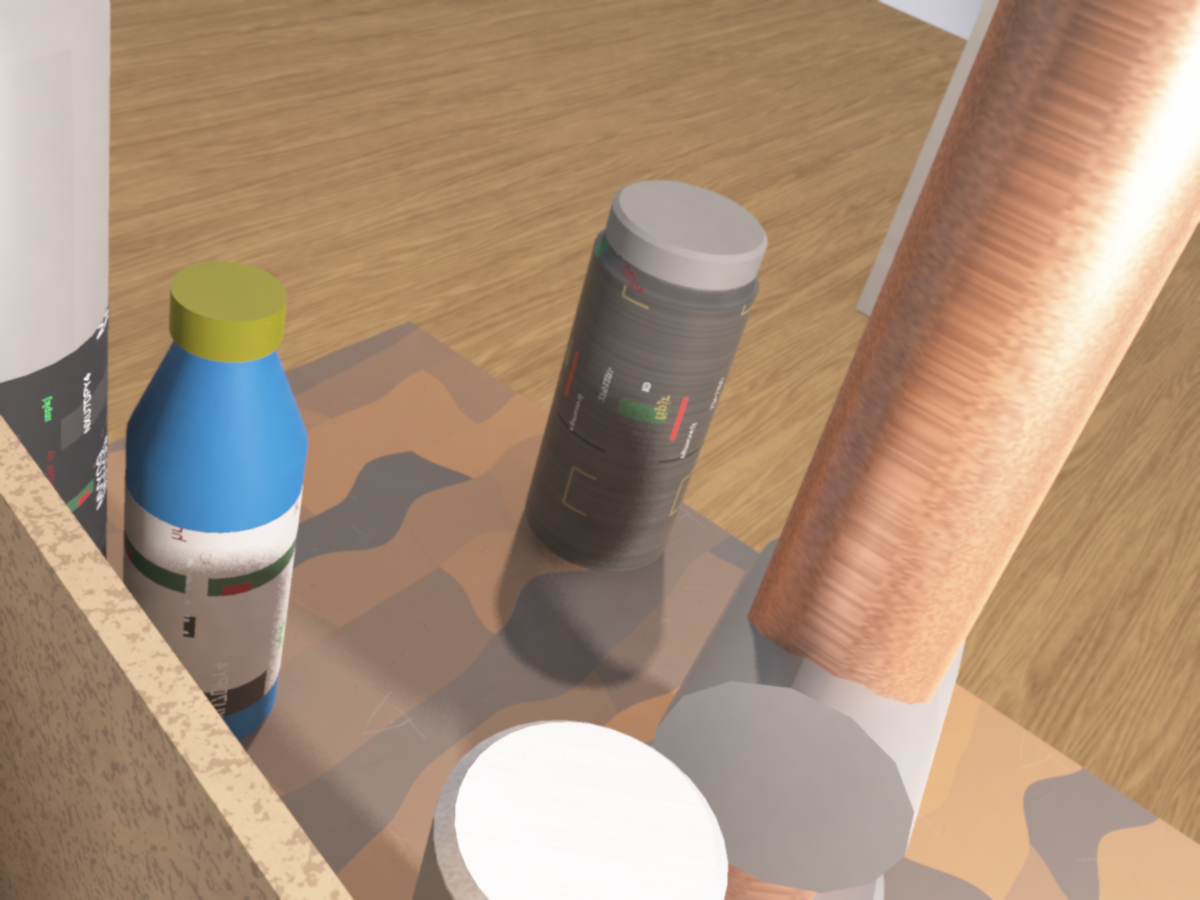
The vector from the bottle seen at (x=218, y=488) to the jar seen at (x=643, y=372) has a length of 171 millimetres.
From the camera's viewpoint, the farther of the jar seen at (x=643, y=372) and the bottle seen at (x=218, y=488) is the jar.
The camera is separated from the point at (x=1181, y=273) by 3175 millimetres.
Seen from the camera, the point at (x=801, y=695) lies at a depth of 307 millimetres.
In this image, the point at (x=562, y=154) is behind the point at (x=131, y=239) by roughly 704 millimetres.
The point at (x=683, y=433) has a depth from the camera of 482 millimetres.
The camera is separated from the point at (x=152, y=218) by 2214 millimetres.
